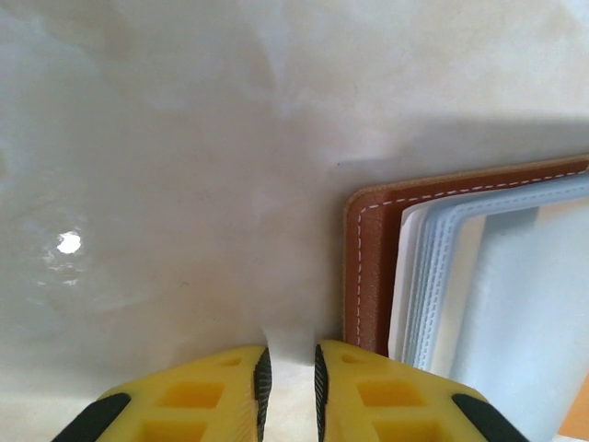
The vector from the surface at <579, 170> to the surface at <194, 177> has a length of 3.4 inches.
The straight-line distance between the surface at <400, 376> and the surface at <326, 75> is 2.3 inches.
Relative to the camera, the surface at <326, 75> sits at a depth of 2.5 inches.
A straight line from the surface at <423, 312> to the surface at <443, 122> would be 1.7 inches long.
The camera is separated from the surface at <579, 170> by 3.3 inches.
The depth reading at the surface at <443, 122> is 2.9 inches.
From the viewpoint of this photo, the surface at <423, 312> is 3.3 inches away.
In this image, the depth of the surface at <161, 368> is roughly 3.4 inches.
